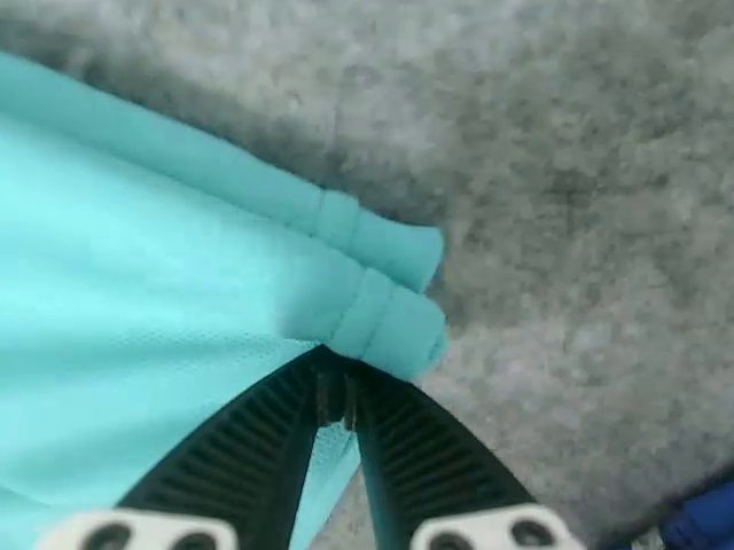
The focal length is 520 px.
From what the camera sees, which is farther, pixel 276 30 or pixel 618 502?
pixel 618 502

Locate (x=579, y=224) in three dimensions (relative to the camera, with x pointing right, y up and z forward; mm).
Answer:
(45, 11, 115)

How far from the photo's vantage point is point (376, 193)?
0.11m

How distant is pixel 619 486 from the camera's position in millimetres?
156

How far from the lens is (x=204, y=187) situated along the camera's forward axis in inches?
4.10

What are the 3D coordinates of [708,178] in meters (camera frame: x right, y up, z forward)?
(0.069, 0.020, 0.108)

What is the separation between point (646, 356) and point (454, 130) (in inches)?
3.02

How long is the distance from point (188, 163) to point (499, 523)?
0.278 feet

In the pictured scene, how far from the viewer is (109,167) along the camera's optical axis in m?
0.10

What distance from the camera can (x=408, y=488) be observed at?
0.283 ft

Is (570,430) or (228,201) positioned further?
(570,430)

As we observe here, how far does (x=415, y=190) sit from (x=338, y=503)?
0.354 feet

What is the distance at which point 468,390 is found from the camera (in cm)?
14.0

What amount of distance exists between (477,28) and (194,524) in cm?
9.5

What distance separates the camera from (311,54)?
0.10 meters

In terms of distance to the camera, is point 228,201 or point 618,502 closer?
point 228,201

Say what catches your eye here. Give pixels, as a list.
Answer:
- teal shirt (148,262)

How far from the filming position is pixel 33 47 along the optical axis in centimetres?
10.1
